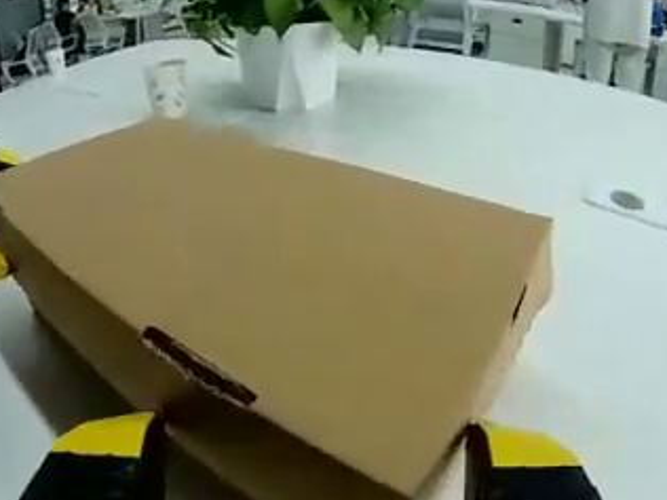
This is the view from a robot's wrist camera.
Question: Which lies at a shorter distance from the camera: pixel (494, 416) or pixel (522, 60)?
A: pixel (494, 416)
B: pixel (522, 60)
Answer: A

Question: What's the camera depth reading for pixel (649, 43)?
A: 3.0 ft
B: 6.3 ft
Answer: B

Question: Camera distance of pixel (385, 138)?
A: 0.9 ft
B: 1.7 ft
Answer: B

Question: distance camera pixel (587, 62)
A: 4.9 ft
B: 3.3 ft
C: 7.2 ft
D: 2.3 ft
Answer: C

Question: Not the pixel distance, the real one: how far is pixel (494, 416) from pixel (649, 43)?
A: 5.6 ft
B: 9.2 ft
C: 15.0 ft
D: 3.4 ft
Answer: B

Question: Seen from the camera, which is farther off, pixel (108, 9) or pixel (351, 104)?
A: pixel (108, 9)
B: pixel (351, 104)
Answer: A

